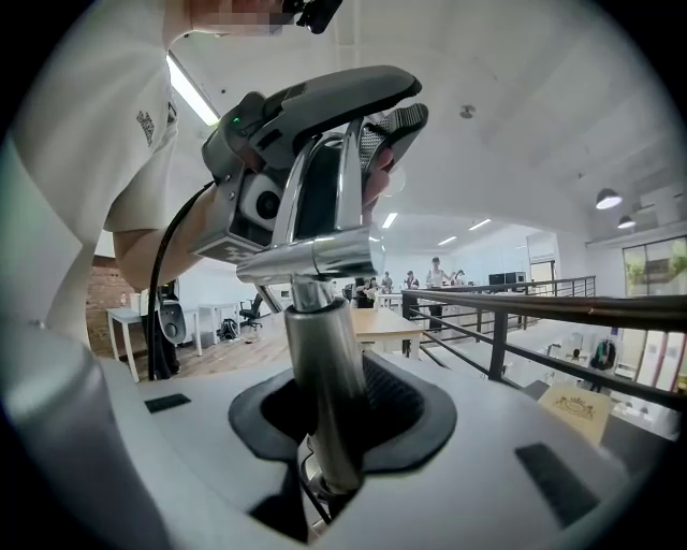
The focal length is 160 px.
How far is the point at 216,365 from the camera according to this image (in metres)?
1.713

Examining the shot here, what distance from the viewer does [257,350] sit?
2.445 metres

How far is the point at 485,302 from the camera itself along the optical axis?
2.223ft

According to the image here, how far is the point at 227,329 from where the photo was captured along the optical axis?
2.854 m

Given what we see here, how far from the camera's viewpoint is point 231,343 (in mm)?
2651

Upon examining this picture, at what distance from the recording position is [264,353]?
7.700ft

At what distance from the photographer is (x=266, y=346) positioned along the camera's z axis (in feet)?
8.820
